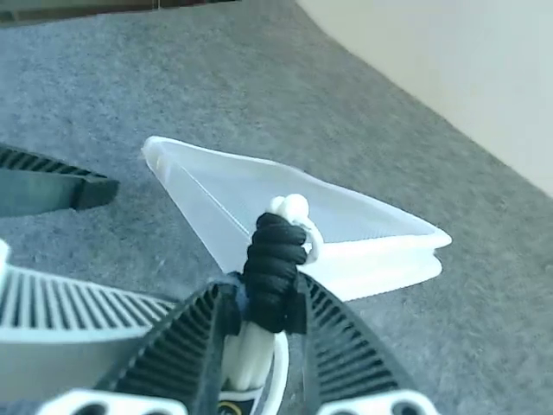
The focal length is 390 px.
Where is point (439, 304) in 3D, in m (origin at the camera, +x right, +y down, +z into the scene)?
(0.123, 0.079, 0.318)

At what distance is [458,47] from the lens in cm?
46.8

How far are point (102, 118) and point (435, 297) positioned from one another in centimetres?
36.9

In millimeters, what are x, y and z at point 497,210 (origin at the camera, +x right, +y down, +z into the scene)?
(223, 3, 415)

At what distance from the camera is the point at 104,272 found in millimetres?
288

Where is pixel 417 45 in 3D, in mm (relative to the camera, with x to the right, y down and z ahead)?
(170, -212, 510)

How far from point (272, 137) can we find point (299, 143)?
31 mm

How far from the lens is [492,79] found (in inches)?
17.84

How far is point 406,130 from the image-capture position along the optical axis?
0.491 metres

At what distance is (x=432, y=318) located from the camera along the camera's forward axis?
307mm

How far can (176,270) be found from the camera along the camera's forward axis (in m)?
0.301

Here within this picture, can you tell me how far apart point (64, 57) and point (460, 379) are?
0.530 meters

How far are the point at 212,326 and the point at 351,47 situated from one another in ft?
1.914

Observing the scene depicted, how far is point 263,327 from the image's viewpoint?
12.1 cm

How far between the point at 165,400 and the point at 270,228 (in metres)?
0.067

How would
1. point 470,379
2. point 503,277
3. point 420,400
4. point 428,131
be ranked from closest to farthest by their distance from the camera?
point 420,400
point 470,379
point 503,277
point 428,131

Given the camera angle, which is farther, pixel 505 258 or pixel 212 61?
pixel 212 61

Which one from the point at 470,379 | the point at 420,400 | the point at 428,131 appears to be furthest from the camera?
the point at 428,131

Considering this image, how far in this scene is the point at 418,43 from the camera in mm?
507

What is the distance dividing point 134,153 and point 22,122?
110 mm

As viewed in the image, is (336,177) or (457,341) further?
(336,177)

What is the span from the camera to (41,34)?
0.497 metres
